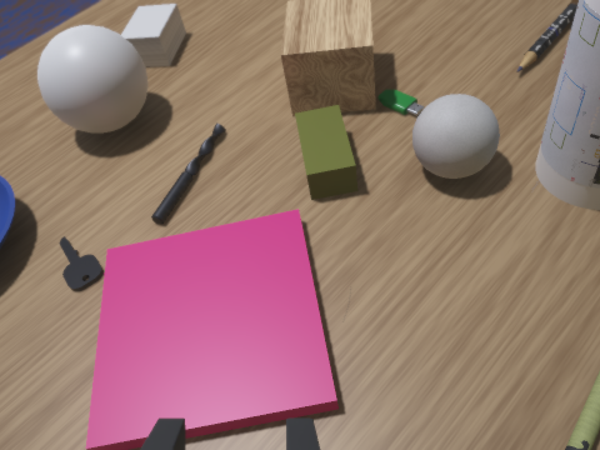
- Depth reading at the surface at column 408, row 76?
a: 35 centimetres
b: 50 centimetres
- a
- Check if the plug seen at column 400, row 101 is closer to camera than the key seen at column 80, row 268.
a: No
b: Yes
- a
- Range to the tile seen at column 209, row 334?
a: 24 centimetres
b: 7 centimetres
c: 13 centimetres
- a
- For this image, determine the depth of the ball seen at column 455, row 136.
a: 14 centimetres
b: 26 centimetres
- b
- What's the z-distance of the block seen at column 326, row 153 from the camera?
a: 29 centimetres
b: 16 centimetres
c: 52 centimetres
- a
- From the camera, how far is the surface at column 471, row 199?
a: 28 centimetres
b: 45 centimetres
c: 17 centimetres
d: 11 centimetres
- a
